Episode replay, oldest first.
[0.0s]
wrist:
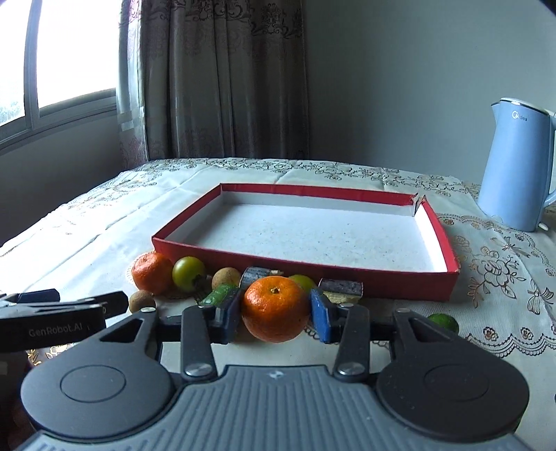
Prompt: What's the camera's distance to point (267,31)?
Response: Point (267,31) sits about 37.5 inches away.

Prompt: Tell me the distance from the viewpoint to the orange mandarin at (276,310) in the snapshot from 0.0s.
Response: About 4.6 inches from the camera.

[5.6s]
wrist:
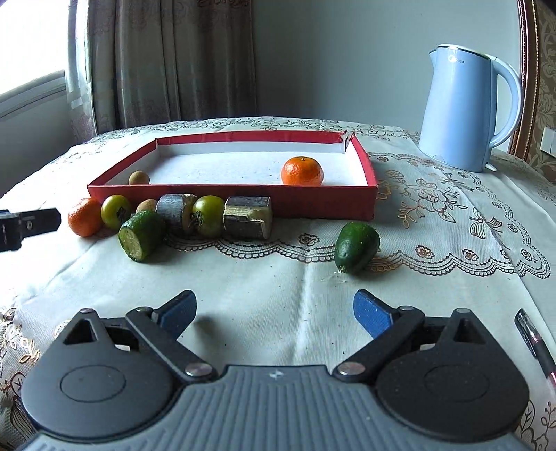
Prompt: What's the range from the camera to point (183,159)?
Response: 14.8 inches from the camera.

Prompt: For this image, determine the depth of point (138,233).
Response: About 7.3 inches from the camera.

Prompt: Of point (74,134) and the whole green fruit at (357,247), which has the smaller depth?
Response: Closer: the whole green fruit at (357,247)

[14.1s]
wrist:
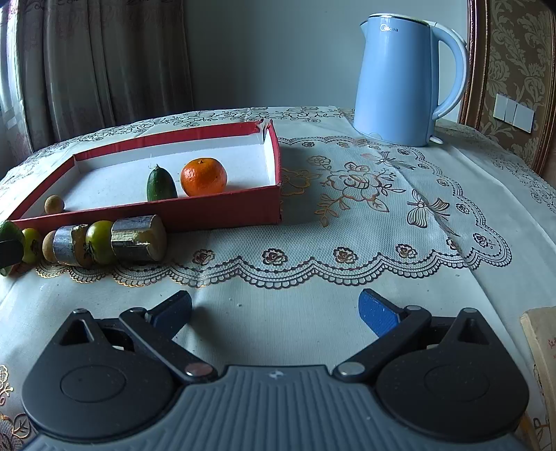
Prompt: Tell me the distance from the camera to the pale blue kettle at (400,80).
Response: I'd estimate 12.9 inches.

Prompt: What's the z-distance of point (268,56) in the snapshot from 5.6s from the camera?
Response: 43.0 inches.

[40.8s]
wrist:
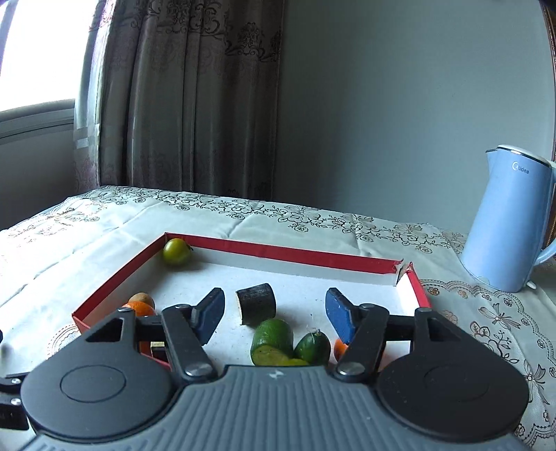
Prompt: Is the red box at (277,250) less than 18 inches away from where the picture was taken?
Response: Yes

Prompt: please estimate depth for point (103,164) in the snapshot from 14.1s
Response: The depth is 13.0 inches.

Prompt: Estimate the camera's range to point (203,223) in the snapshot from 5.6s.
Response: Its depth is about 8.1 inches.

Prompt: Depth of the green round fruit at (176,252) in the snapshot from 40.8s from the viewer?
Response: The depth is 11.9 inches.

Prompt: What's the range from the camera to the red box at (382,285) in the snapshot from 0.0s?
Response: I'd estimate 8.2 inches.

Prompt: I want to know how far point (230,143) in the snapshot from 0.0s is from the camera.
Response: Roughly 38.8 inches.

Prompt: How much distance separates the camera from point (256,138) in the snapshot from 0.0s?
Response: I'd estimate 41.9 inches.

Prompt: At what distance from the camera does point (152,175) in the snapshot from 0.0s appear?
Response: That's 23.6 inches.

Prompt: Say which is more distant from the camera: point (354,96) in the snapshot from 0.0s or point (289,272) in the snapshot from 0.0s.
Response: The farther one is point (354,96) in the snapshot from 0.0s.

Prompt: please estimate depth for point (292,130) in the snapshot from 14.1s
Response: Approximately 16.3 inches.

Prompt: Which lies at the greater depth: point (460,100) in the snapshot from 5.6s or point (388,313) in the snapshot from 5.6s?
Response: Point (460,100) in the snapshot from 5.6s is the more distant one.

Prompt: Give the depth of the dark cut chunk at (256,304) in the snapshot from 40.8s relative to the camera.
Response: The depth is 8.7 inches.

